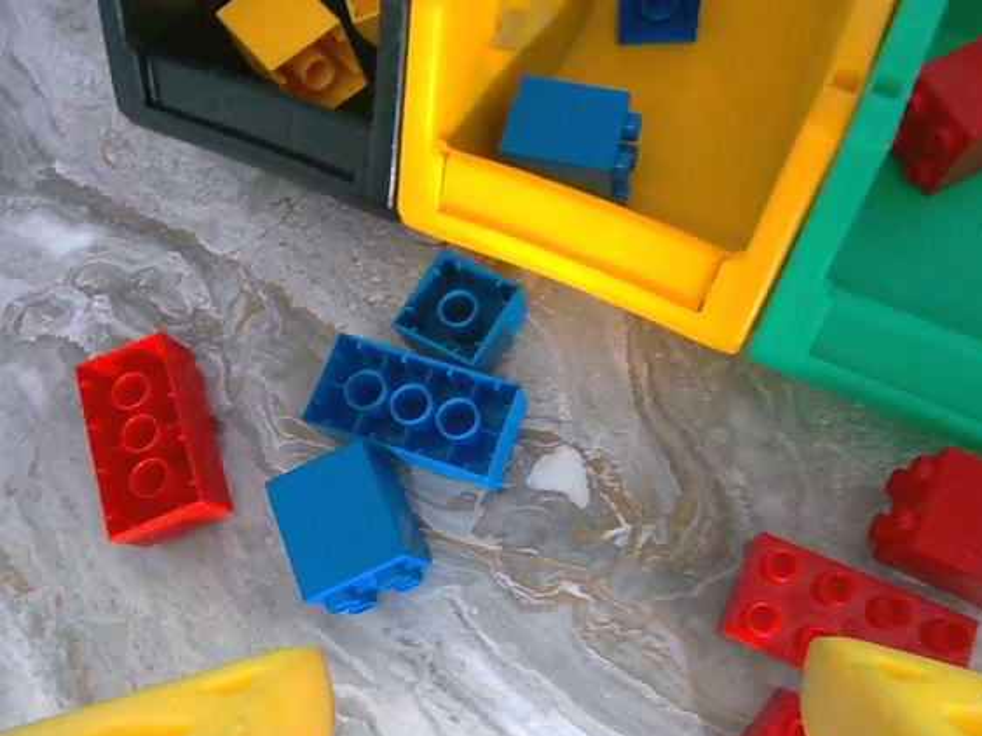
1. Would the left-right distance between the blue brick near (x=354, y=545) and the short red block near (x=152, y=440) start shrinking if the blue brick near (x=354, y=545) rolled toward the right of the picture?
no
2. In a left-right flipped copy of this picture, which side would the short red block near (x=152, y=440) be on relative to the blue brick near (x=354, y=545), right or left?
right
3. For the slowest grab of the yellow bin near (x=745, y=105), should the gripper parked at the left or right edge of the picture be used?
left
